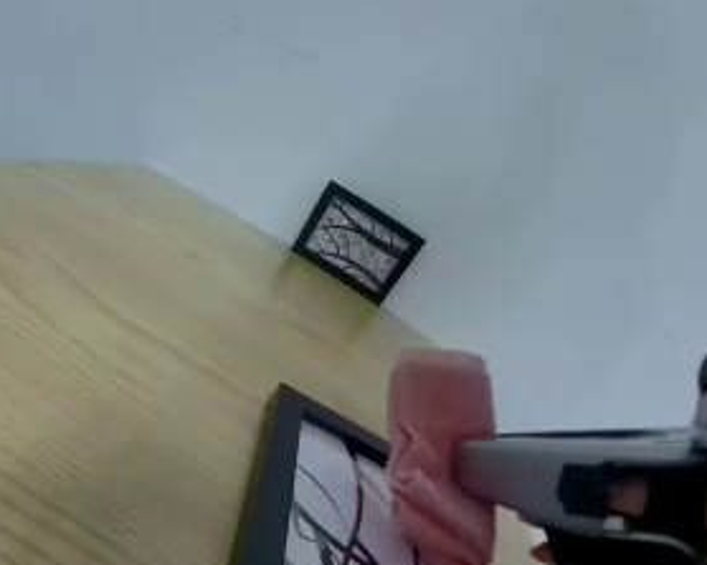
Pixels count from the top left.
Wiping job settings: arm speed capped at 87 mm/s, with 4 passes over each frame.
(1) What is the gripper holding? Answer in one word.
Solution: Cloth
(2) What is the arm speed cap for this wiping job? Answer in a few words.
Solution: 87 mm/s
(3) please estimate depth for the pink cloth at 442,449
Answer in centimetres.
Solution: 17.5 centimeters
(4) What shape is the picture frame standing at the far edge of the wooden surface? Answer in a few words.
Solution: Rectangular
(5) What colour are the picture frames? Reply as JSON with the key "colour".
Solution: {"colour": "black"}
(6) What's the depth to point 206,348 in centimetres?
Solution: 21.4 centimeters
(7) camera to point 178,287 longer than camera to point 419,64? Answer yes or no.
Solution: no
